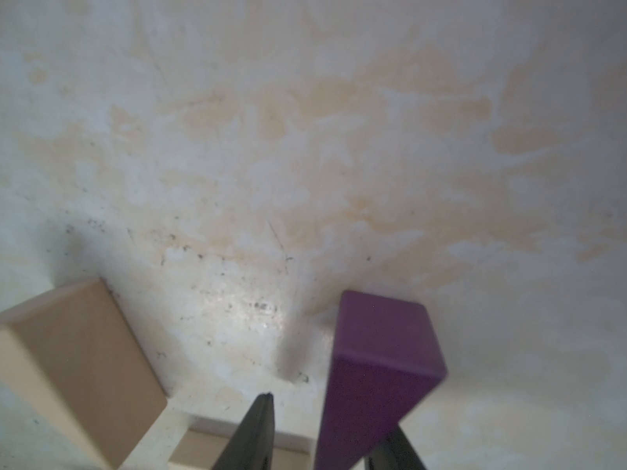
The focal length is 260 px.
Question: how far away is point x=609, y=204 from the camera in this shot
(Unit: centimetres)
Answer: roughly 6.3 cm

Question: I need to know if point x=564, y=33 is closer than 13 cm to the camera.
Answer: yes

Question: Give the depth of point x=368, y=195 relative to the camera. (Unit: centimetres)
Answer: roughly 7.3 cm

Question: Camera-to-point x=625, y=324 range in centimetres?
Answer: roughly 7.1 cm

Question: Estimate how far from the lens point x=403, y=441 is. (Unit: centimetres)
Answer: roughly 6.6 cm

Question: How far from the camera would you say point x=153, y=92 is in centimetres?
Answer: roughly 7.5 cm

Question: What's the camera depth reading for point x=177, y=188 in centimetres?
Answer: roughly 8.4 cm

